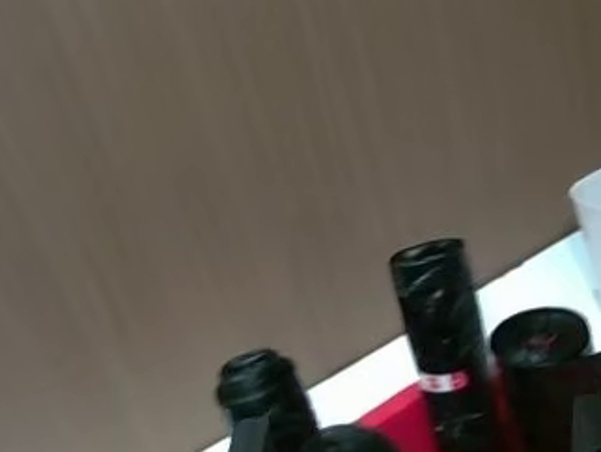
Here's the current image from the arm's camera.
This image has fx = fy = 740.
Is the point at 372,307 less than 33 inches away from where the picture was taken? Yes.
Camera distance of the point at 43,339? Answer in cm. Approximately 52.5 centimeters.
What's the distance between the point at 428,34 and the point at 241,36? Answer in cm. Approximately 16.3 centimeters.
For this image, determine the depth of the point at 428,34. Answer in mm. Approximately 597 millimeters.
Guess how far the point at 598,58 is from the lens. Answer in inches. Approximately 26.9 inches.
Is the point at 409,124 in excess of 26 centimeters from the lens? Yes.
